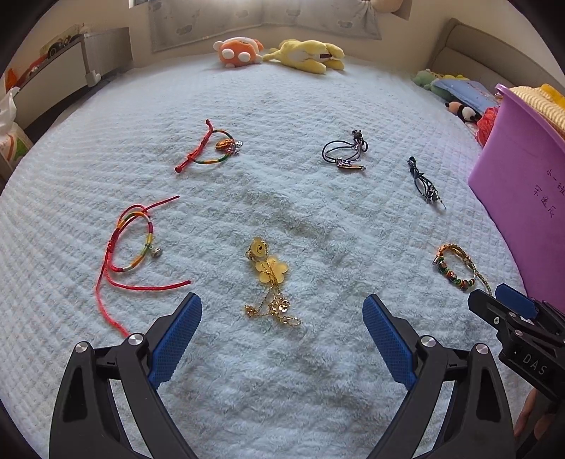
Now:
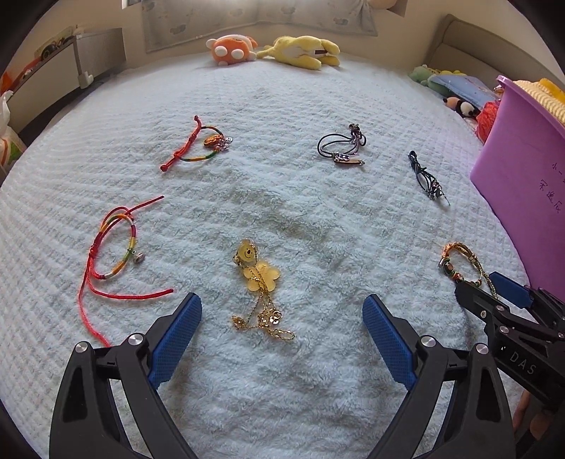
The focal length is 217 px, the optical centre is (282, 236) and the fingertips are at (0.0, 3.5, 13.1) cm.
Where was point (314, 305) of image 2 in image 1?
[318, 296]
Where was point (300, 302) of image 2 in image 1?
[306, 293]
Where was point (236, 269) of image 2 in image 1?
[248, 263]
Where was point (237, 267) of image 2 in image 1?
[249, 261]
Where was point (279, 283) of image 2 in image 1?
[287, 276]
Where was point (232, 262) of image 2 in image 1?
[244, 257]
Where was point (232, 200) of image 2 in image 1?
[244, 201]
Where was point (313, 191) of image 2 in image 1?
[318, 194]
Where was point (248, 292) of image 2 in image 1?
[259, 284]
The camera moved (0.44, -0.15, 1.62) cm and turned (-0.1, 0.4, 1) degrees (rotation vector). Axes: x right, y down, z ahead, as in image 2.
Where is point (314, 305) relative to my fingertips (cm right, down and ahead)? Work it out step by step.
Same point in image 1: (318, 296)
Lens distortion: too large to triangulate
Depth ≈ 11.8 cm
Right of the camera ≈ 1.8 cm
Down from the camera ≈ 3.9 cm
Offset = (right, down, depth) - fingertips = (1.8, 3.9, 11.8) - (0.0, 3.5, 13.1) = (1.8, 0.4, -1.3) cm
Is that point where the fingertips would close? yes
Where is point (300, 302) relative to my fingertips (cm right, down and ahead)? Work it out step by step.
Same point in image 1: (306, 293)
Lens distortion: small
With the camera's turn undone = (306, 293) rotated by (0.1, -0.4, -1) degrees = (305, 292)
Parallax in y = 292 - 302 = -10 px
Pixels from centre = 292 - 236 = 56 px
Depth = (focal length · move down - pixels from centre · move ahead) / parallax = (217 · (-0.15) - 56 · 1.62) / (-10) = (-32.55 - 90.72) / (-10) = -123.27 / (-10) = 12.3 cm
Right of the camera ≈ 1.0 cm
Down from the camera ≈ 3.9 cm
Offset = (right, down, depth) - fingertips = (1.0, 3.9, 12.3) - (0.0, 3.5, 13.1) = (1.0, 0.4, -0.8) cm
Is that point where the fingertips would close? yes
